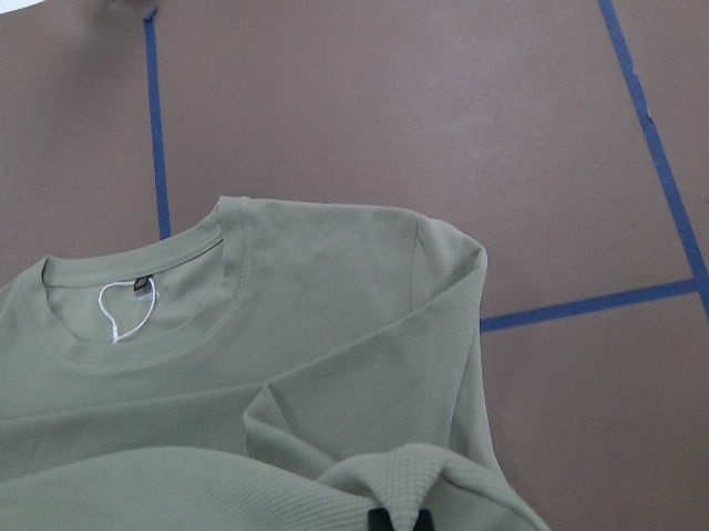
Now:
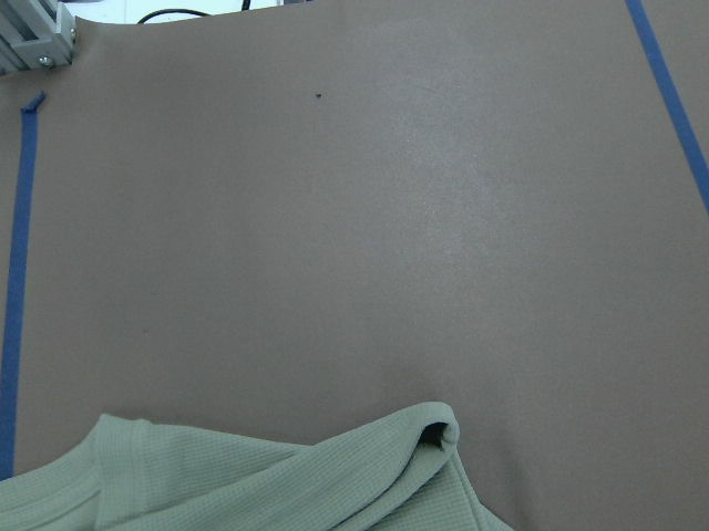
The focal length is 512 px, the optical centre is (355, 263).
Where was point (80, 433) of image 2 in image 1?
[208, 208]
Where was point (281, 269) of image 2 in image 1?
[323, 103]
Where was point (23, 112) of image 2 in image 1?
[144, 21]
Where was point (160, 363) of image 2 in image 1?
[251, 165]
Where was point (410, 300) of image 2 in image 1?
[408, 113]
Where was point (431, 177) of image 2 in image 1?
[421, 33]
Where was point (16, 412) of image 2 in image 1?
[168, 200]
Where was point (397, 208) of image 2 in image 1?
[398, 56]
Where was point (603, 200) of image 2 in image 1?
[540, 37]
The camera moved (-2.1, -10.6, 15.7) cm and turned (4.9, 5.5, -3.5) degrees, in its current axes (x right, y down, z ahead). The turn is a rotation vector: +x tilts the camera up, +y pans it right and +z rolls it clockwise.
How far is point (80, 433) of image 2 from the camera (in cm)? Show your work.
Same point in image 1: (208, 208)
Lens distortion: small
Corrected for the turn = (208, 208) rotated by (-4.9, -5.5, 3.5) degrees = (157, 240)
Disparity in y = 240 - 433 = -193 px
Pixels from centre = 240 - 263 = -23 px
Depth = (focal length * move down - pixels from centre * move ahead) / disparity = (512 * (-10.6) - (-23) * 15.7) / (-193) = (-5427.2 - (-361.1)) / (-193) = -5066.1 / (-193) = 26.2 cm
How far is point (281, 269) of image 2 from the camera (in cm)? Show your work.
Same point in image 1: (323, 103)
Lens distortion: small
Corrected for the turn = (323, 103) rotated by (-4.9, -5.5, 3.5) degrees = (283, 146)
Disparity in y = 146 - 269 = -123 px
Pixels from centre = 146 - 263 = -117 px
Depth = (focal length * move down - pixels from centre * move ahead) / disparity = (512 * (-10.6) - (-117) * 15.7) / (-123) = (-5427.2 - (-1836.9)) / (-123) = -3590.3 / (-123) = 29.2 cm
